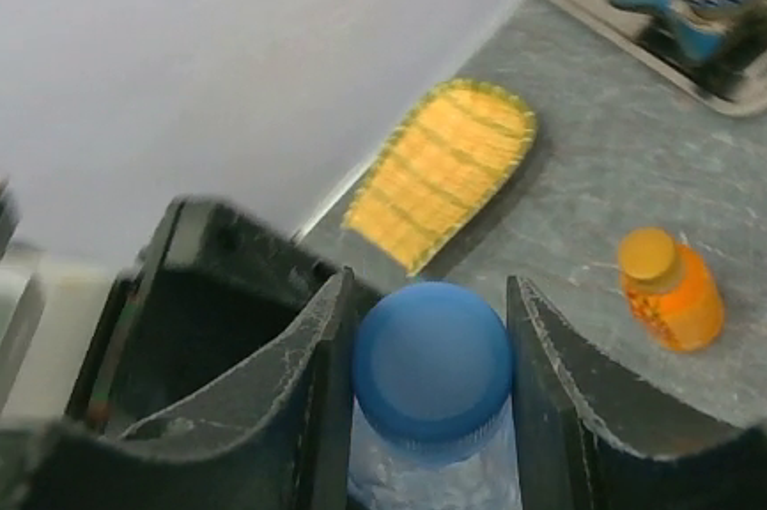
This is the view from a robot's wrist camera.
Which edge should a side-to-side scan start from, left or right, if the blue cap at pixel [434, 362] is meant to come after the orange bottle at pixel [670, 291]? right
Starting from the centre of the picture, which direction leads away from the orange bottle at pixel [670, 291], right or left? left
